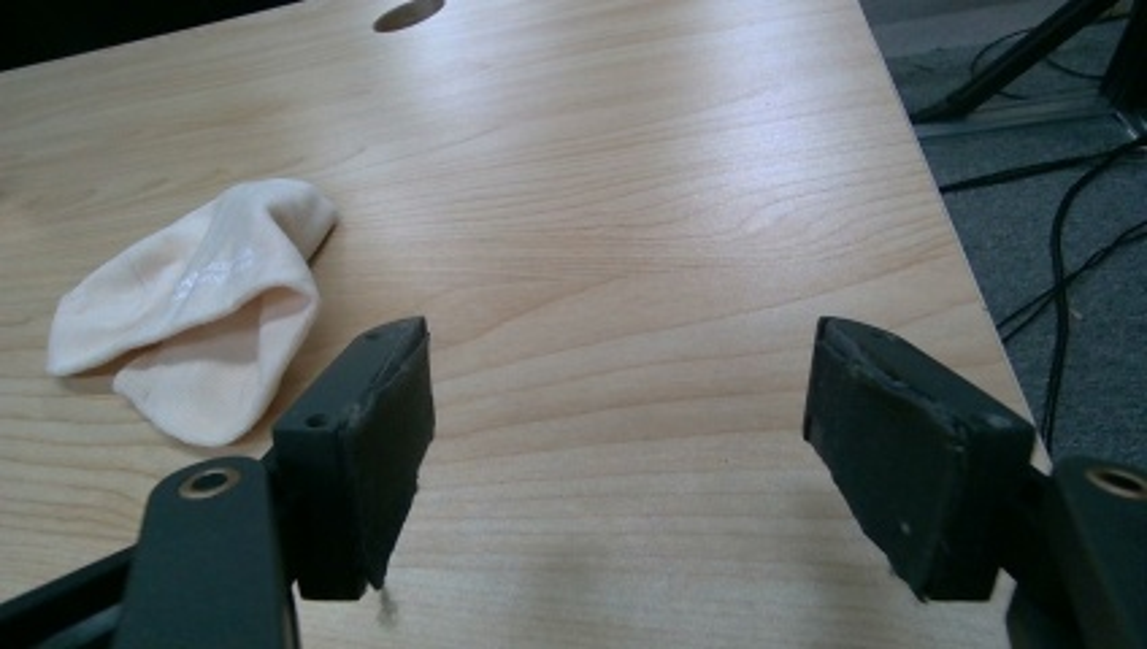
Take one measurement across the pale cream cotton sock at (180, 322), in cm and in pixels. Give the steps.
Real span ≈ 9.1 cm
Edges: (138, 406), (253, 182)
Span in the image = sqrt((253 - 138)^2 + (406 - 182)^2) = 252 px
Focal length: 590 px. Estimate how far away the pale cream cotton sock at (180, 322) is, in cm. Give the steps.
Depth = focal length * real span / span in the image = 590 * 9.1 / 252 = 21.3 cm
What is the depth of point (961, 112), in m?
1.168
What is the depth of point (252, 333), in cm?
19.5
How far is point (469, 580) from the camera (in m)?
0.124
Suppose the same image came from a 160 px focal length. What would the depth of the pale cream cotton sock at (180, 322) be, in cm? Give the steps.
Depth = focal length * real span / span in the image = 160 * 9.1 / 252 = 5.8 cm
